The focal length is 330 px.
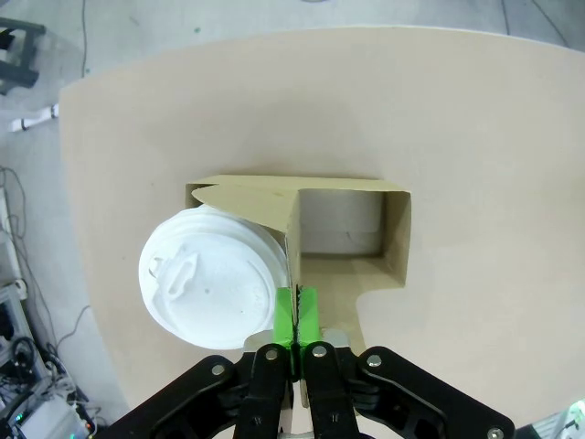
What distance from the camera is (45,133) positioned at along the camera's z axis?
1.22m

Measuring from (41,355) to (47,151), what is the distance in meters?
1.17

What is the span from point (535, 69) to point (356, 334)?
40.4 cm

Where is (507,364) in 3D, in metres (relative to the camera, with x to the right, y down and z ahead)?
(0.314, 0.204, 0.380)

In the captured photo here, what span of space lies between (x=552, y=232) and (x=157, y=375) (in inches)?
22.37

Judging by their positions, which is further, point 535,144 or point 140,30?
point 140,30

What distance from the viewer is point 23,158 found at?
1242 mm

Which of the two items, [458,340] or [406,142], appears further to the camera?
[458,340]

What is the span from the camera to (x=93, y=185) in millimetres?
352

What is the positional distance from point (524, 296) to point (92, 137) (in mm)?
586

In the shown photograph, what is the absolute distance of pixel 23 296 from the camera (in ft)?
4.43

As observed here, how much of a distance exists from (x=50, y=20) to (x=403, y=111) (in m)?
1.77

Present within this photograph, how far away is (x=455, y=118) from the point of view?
322 mm

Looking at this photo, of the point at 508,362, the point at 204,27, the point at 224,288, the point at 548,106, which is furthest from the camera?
the point at 204,27

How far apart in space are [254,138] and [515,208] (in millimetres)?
318

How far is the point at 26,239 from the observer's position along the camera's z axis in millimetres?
1323

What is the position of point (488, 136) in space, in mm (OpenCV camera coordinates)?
(224, -100, 324)

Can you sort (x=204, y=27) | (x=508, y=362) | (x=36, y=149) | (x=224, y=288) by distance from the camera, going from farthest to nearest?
(x=36, y=149), (x=204, y=27), (x=508, y=362), (x=224, y=288)

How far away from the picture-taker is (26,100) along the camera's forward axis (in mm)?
1186

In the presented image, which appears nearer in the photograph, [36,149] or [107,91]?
[107,91]

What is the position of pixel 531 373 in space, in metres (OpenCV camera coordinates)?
(0.375, 0.234, 0.384)

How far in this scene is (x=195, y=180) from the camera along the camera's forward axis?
346 mm

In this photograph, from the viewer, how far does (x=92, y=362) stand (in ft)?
4.71
